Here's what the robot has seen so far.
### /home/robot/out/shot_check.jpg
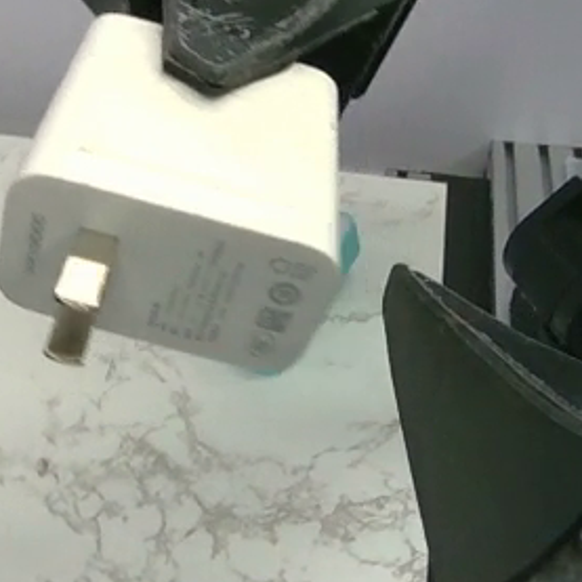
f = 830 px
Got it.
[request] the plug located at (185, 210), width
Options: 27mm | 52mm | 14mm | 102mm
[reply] 52mm
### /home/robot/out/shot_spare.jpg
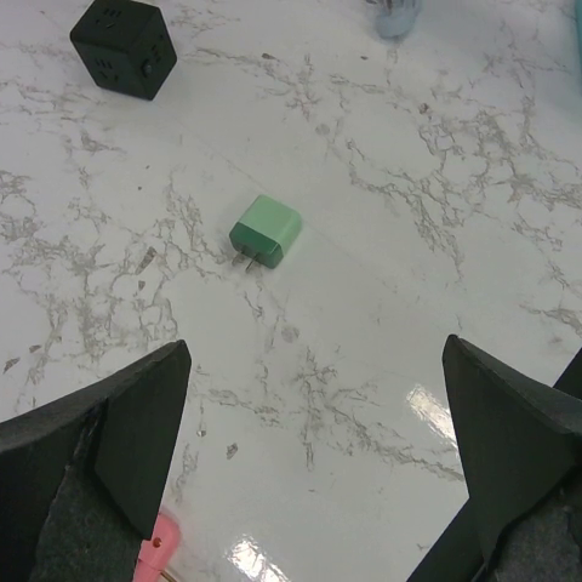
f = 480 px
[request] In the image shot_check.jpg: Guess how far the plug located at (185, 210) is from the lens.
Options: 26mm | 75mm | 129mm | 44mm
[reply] 129mm
